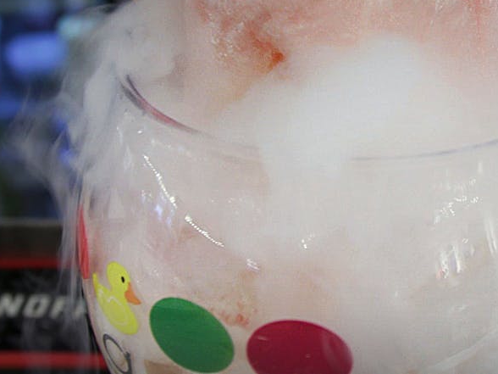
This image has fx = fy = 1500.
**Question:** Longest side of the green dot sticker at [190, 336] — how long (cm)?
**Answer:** 3.0 centimeters

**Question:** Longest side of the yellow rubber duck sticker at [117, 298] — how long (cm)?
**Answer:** 2.3 centimeters

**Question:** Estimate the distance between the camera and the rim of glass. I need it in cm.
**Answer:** 43.6 centimeters

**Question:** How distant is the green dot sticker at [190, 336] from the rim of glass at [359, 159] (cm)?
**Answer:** 8.0 centimeters

